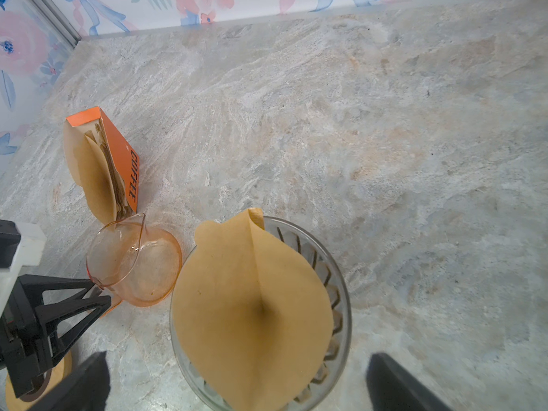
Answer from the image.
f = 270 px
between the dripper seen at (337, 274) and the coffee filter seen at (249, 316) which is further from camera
The coffee filter.
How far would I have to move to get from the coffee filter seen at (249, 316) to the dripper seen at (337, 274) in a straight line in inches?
About 3.5 inches.
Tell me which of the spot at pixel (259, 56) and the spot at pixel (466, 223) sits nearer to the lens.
The spot at pixel (466, 223).
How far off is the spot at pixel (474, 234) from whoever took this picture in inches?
About 12.5 inches.
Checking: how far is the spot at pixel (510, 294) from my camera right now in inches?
About 11.5 inches.
